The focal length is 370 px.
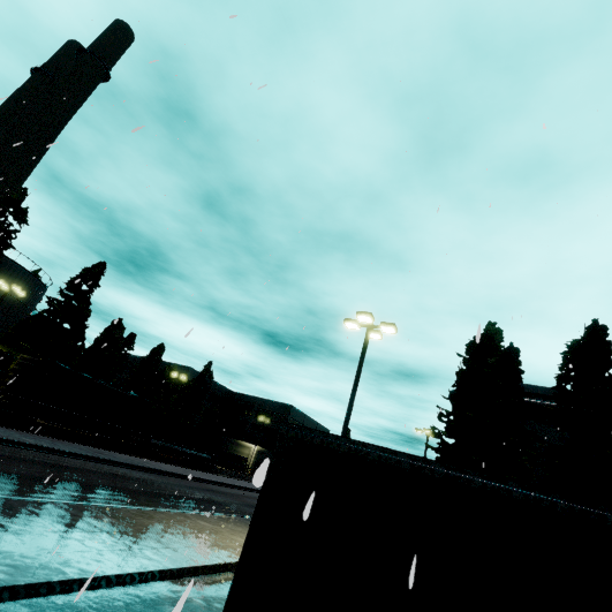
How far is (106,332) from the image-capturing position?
61.8 metres

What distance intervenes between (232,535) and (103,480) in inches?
346

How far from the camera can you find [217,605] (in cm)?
834

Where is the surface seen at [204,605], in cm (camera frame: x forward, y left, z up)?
(814, 216, -646)

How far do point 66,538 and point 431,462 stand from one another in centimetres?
894

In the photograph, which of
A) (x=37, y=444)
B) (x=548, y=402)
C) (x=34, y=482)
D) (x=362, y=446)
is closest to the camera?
(x=362, y=446)

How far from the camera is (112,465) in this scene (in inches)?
1016

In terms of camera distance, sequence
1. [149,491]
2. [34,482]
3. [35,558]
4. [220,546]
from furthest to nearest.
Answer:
[149,491] → [34,482] → [220,546] → [35,558]

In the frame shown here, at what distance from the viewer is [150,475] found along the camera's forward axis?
2738cm

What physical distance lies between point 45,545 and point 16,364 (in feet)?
88.4

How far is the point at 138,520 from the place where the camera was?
12639 mm

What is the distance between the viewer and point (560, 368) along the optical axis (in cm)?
1856

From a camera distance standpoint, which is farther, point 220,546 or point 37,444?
point 37,444

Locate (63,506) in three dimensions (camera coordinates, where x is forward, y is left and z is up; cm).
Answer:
(1144, 728, -605)

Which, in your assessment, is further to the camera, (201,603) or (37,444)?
(37,444)

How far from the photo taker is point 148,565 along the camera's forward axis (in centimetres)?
887

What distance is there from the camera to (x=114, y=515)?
1224 cm

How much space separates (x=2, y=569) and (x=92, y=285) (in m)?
40.6

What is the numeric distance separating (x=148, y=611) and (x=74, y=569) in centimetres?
168

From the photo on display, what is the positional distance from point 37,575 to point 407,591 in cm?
651

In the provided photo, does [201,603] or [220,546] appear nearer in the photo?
[201,603]

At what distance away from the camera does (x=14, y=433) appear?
77.7ft

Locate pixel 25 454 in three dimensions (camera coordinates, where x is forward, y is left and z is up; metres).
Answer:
(19.59, 14.44, -7.69)
